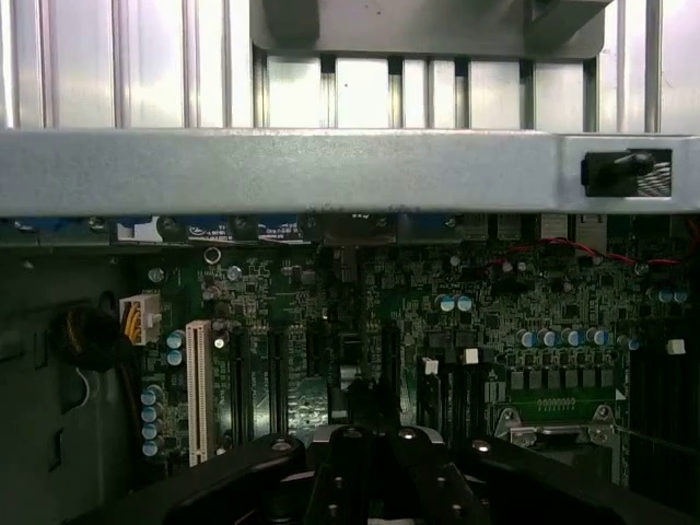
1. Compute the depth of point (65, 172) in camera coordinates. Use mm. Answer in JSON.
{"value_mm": 81}
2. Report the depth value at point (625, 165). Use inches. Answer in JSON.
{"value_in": 3.2}
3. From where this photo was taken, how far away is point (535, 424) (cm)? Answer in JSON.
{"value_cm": 24.1}
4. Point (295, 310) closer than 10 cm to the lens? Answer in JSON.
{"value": false}
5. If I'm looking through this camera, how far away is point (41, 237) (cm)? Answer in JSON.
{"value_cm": 12.1}
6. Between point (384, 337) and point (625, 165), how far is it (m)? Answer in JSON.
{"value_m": 0.167}
